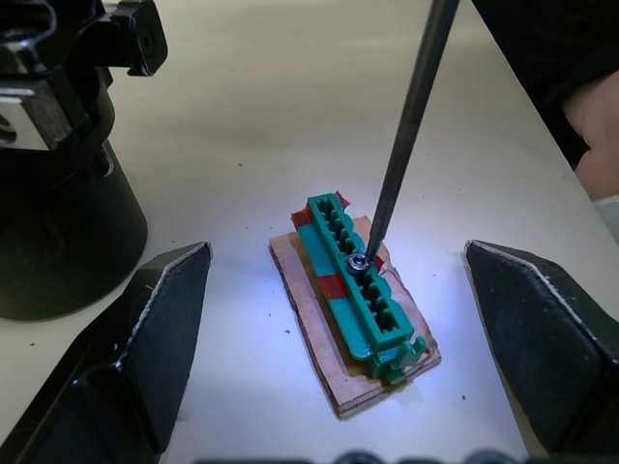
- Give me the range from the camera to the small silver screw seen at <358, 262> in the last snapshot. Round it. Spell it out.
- nine centimetres
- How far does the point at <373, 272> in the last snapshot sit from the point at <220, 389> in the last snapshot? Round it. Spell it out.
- four centimetres
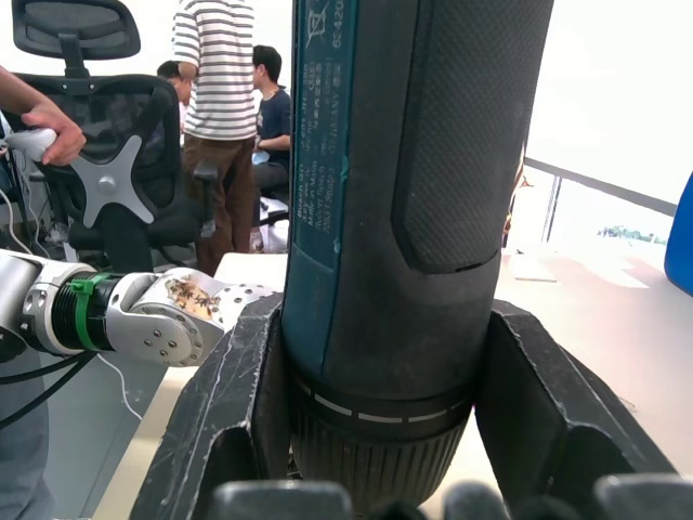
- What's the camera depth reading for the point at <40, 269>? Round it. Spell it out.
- thirty-two centimetres
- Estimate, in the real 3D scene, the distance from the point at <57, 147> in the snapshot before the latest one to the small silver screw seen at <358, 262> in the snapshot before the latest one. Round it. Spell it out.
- seven centimetres
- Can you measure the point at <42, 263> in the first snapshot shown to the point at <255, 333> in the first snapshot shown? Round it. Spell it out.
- five centimetres
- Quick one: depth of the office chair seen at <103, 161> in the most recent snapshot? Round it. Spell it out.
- one hundred twenty-seven centimetres
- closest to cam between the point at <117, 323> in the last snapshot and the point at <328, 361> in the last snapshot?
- the point at <328, 361> in the last snapshot
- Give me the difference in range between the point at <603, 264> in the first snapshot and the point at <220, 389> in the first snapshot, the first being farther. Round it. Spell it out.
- two centimetres
